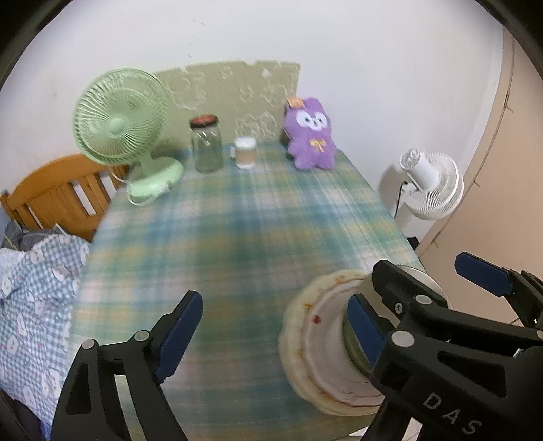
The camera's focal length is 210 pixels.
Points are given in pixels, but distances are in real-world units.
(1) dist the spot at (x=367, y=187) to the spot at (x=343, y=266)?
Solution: 28.0 cm
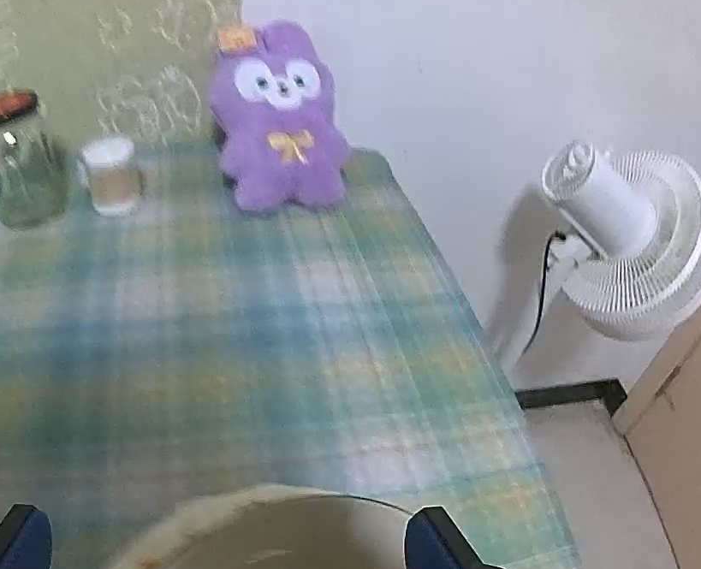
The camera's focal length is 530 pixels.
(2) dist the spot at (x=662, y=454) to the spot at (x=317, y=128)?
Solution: 121.0 cm
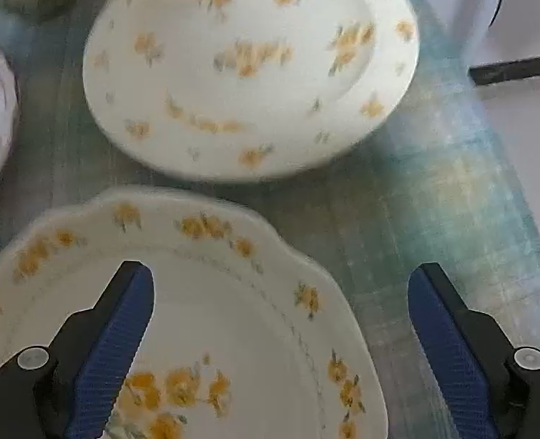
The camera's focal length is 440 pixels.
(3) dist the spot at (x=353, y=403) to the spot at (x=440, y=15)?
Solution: 84.1 cm
